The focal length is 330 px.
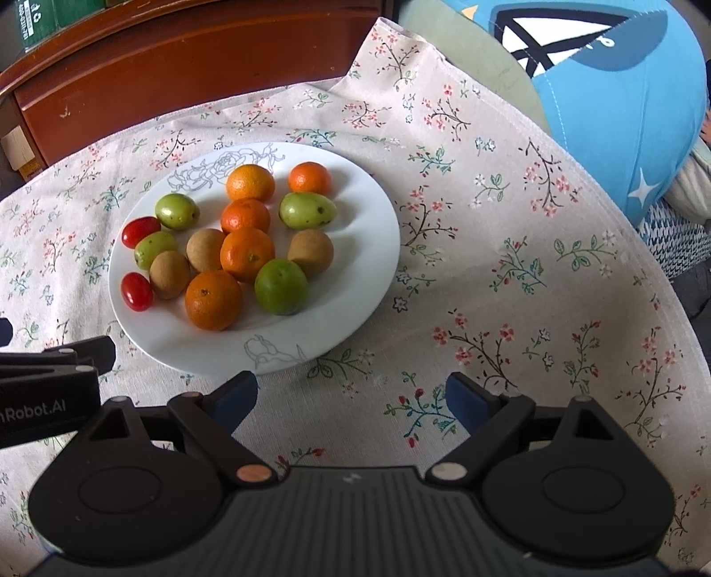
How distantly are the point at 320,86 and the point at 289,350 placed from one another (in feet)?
1.017

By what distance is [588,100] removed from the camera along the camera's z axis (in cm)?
13.2

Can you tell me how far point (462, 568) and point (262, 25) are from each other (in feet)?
1.293

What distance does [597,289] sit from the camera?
0.569ft

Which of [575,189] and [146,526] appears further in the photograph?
[575,189]

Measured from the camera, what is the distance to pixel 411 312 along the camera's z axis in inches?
7.83

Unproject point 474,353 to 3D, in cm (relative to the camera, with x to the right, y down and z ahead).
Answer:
(7.4, 3.3, 18.7)

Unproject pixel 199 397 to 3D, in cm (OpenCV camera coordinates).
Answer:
(-4.8, 3.2, 9.5)

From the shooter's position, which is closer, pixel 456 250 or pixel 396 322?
pixel 396 322

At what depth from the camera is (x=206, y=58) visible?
0.253 metres

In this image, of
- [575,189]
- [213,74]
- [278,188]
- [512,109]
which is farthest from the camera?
[213,74]

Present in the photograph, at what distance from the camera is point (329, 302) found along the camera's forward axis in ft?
0.622

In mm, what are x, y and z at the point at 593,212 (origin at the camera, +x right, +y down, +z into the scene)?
(150, -54, 159)

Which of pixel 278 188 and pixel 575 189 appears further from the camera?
pixel 278 188

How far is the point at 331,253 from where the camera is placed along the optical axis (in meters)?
0.192

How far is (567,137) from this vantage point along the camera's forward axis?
6.18 inches

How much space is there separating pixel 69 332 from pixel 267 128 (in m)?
0.249

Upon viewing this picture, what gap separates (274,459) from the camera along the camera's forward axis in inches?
5.95

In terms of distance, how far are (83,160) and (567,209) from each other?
0.472 meters

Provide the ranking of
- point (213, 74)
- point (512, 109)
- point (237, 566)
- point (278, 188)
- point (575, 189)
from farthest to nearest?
point (213, 74), point (278, 188), point (512, 109), point (575, 189), point (237, 566)

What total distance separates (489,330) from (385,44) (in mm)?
284

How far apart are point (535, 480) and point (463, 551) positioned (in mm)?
21

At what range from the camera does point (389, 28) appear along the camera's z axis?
0.778 ft
